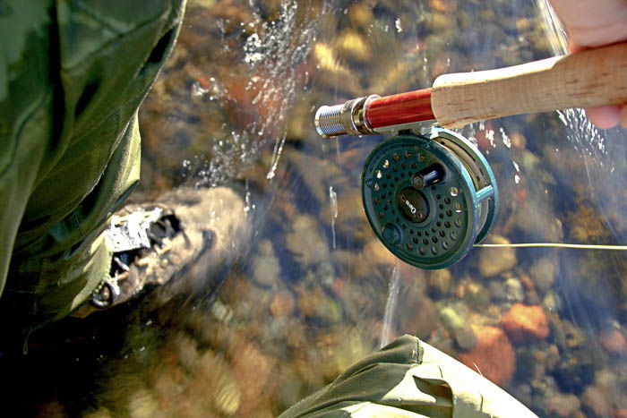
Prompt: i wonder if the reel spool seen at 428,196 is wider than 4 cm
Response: yep

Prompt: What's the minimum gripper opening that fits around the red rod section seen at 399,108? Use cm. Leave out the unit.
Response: 1.8

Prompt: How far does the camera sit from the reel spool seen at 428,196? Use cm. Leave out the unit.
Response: 55.8

